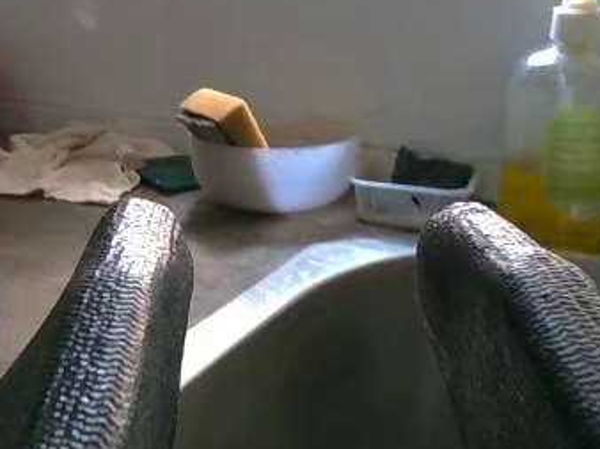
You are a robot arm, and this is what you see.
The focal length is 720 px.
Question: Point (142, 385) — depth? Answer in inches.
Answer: 2.6 in

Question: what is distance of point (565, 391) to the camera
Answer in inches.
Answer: 2.6 in

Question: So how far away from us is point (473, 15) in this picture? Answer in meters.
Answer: 0.523 m

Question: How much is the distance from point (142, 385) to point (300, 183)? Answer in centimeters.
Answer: 45.5 cm

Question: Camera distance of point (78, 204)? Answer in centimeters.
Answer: 56.6 cm

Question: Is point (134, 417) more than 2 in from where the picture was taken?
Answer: yes

